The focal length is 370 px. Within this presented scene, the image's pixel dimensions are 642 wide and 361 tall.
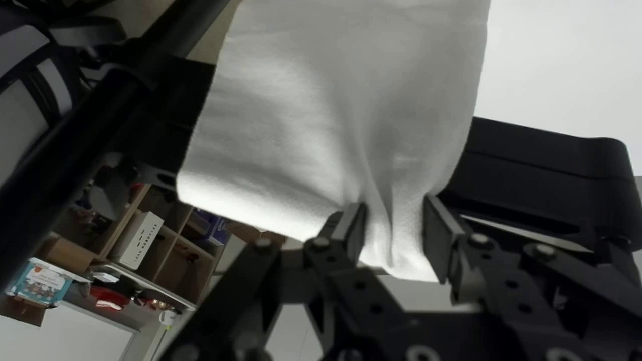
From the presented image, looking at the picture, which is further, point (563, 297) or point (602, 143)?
point (602, 143)

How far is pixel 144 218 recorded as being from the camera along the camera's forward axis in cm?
217.0

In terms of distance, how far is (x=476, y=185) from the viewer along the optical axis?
167mm

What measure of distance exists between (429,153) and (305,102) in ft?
0.208

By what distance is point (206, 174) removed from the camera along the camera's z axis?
171 millimetres

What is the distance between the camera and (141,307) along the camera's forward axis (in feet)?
8.077

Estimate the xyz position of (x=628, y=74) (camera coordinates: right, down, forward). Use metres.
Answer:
(0.432, -0.149, 0.518)

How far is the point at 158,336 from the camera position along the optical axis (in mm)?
2393

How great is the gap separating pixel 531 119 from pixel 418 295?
1.103 meters

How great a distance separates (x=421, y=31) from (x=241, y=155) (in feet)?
0.366

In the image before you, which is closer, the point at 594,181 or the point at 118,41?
the point at 594,181

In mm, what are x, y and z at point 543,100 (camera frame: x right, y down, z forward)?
(355, -129, 587)

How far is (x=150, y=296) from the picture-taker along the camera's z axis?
7.539ft

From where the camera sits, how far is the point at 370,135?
172 mm

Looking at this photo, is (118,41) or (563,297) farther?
(118,41)

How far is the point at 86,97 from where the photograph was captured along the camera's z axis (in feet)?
0.678

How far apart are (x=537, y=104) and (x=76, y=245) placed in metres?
2.250

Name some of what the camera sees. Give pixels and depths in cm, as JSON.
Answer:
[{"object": "pole", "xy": [85, 118], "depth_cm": 19.6}, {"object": "cloth", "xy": [321, 100], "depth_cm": 17.8}, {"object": "black crosspiece", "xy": [551, 170], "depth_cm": 17.2}]
